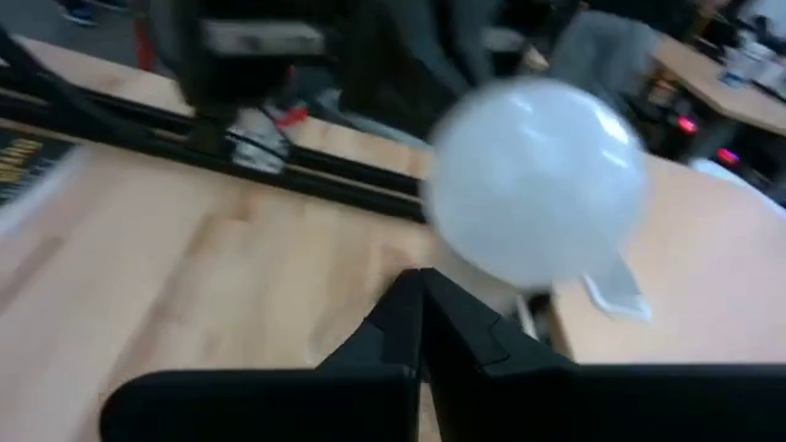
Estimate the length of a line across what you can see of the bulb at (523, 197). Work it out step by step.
True span ≈ 5.7 cm
Opposite edges: (486, 272), (578, 90)
Span in pixels = √((578 - 486)² + (272 - 90)²) = 204 px
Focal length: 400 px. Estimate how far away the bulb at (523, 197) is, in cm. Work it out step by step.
Distance = focal length × true span / span in pixels = 400 × 5.7 / 204 = 11.2 cm
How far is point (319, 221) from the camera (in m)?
0.463
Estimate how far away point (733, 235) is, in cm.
75.9
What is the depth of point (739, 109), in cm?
175.4
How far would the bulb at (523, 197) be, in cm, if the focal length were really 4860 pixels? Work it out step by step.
Distance = focal length × true span / span in pixels = 4860 × 5.7 / 204 = 135.8 cm
